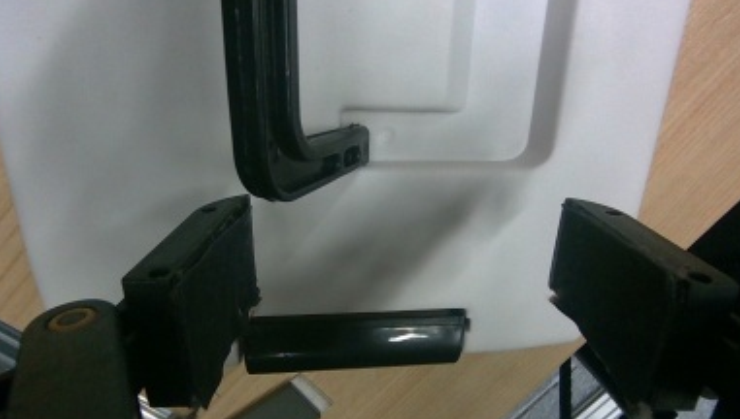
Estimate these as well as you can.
Depth of the black latch at pixel <358, 342> from the viewer?

Around 5.0 in

How far away from the viewer does point <731, 47> sit?

Around 5.7 in

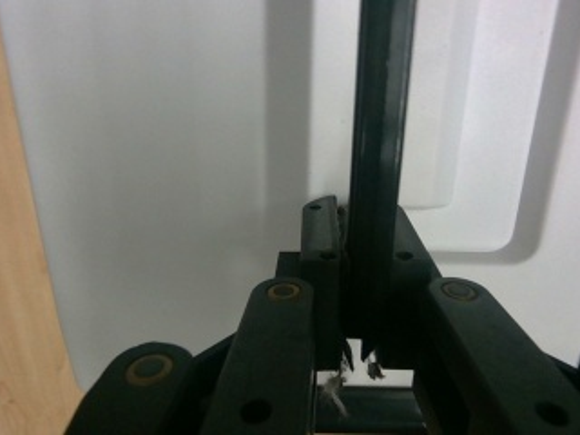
Depth of point <4, 376> from the viewer?

Around 13.4 in

How far away from the viewer does point <17, 256> sit?

Around 11.8 in

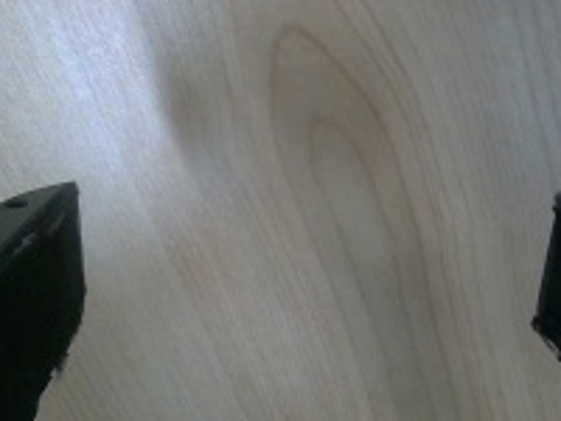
Depth of the bare worktop at pixel <332, 68> from the viewer?

Around 5.3 in

How far away from the viewer does point <416, 262> sit?

Around 6.0 in

